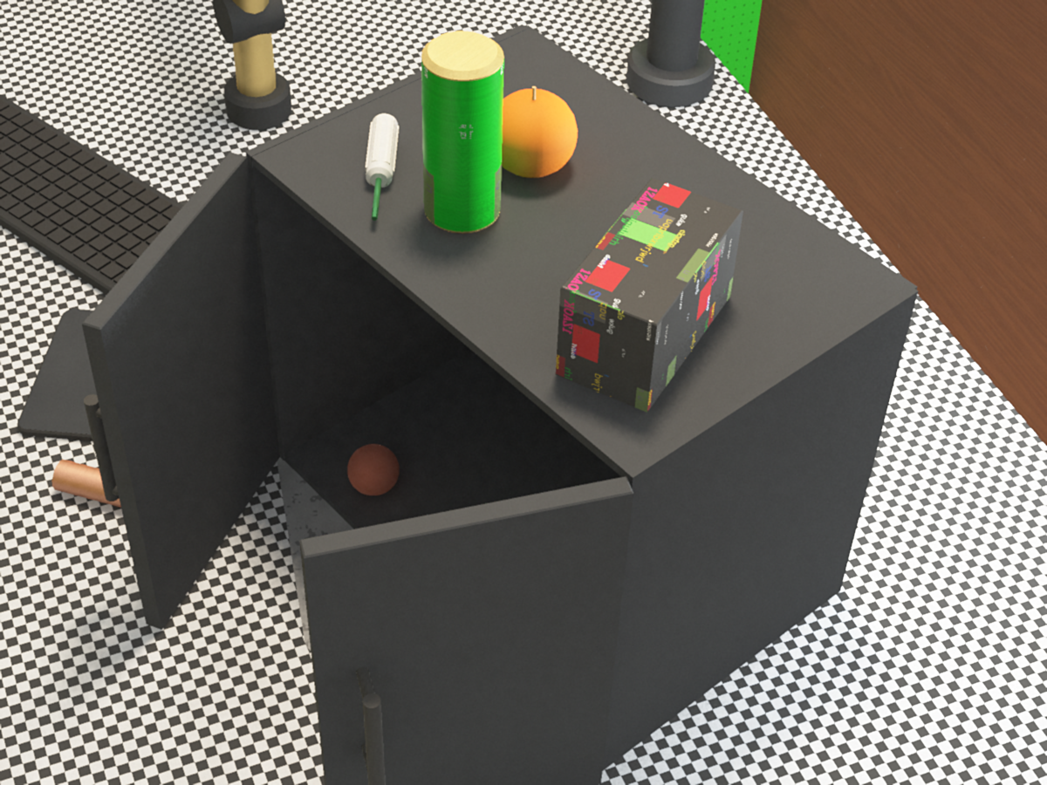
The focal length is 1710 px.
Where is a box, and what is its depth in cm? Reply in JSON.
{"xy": [646, 293], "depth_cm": 102.4}
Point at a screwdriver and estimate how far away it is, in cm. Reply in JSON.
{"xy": [381, 155], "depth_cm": 120.2}
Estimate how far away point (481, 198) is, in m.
1.15
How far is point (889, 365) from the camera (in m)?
1.18
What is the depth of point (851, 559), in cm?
140.0
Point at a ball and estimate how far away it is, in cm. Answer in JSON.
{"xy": [372, 469], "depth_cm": 139.4}
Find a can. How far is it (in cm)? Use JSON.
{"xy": [461, 131], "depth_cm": 110.7}
